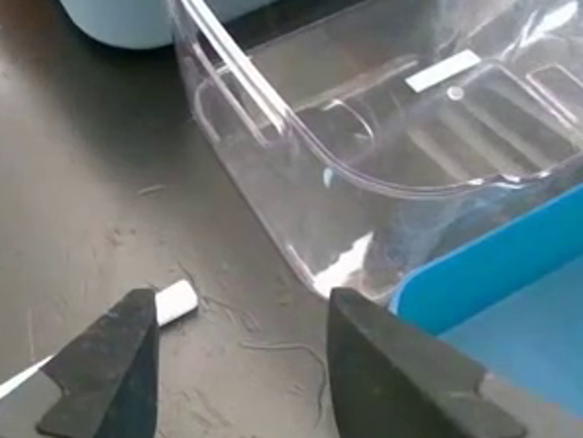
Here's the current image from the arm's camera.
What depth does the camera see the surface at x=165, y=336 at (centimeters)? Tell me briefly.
Around 25.2 cm.
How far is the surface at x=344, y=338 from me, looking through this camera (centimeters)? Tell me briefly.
9.7 cm, roughly.
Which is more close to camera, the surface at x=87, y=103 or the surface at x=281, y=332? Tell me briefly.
Pretty sure it's the surface at x=281, y=332.
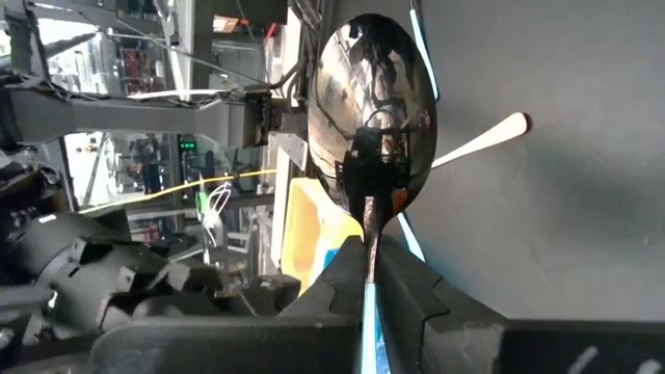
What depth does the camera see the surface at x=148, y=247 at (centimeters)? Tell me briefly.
Around 16.4 cm.
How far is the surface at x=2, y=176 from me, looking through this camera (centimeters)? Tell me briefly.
19.4 cm, roughly.
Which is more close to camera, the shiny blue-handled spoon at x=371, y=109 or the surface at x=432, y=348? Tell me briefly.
Pretty sure it's the surface at x=432, y=348.
